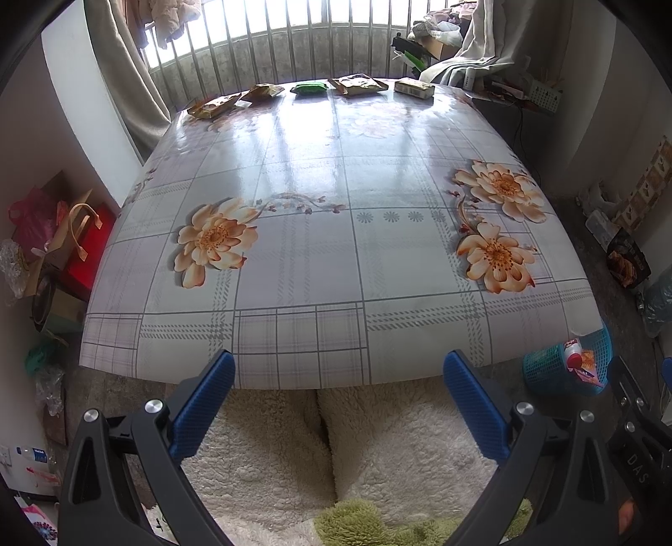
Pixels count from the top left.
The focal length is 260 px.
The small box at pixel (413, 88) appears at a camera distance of 402 mm.
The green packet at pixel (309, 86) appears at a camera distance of 404 mm.
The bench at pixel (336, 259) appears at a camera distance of 207 mm.
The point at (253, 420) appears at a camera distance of 204 mm.
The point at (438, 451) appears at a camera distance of 180 mm.
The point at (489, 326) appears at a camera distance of 172 mm.
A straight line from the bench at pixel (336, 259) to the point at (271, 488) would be 211 mm long.
